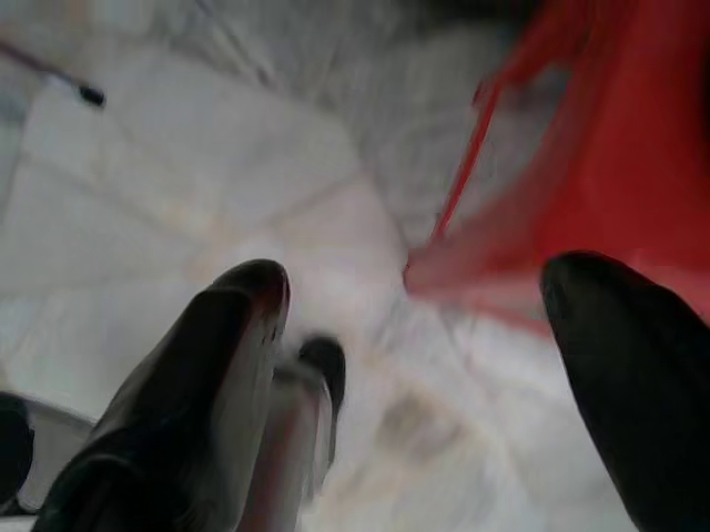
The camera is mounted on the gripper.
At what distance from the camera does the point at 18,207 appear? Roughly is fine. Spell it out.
sixty-nine centimetres
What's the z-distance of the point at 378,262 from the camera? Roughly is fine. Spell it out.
sixty-four centimetres
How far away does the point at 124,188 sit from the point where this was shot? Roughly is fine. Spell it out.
sixty-seven centimetres
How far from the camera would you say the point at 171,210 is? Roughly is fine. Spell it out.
sixty-six centimetres
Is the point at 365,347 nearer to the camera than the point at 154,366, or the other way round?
the point at 154,366
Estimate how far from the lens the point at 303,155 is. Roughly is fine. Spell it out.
sixty-five centimetres
